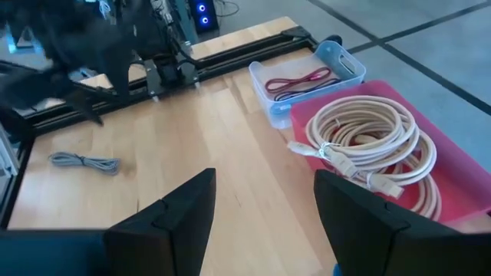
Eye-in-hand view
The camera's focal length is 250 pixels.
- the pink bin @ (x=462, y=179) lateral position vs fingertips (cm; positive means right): 29
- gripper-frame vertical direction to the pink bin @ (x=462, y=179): down
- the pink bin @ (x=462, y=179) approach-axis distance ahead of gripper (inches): 8
